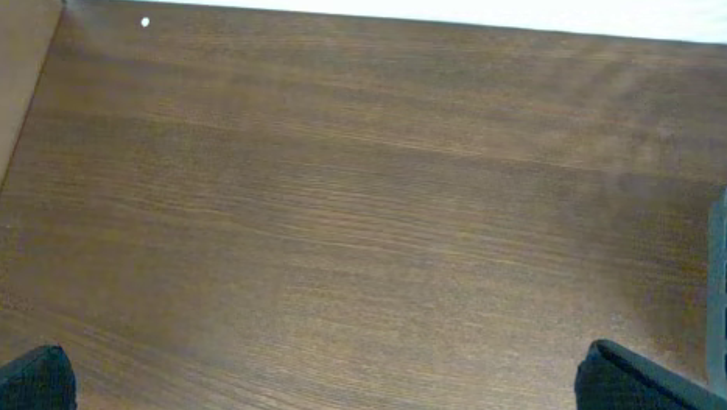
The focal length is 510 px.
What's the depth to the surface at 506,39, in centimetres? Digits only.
53.6
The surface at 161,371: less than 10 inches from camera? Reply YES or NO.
NO
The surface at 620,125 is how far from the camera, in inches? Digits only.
19.9
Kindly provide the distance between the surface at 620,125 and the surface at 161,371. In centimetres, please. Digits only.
49.8
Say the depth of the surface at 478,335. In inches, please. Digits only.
18.0
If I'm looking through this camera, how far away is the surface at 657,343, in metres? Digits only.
0.451
